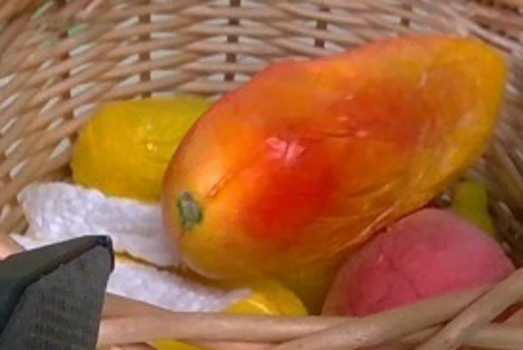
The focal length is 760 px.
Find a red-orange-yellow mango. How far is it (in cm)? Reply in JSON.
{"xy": [333, 150], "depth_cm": 19.3}
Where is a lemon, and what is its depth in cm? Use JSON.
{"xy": [132, 140], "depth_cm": 26.5}
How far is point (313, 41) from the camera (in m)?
0.29
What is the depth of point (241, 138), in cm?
19.5
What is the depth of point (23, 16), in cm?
23.5
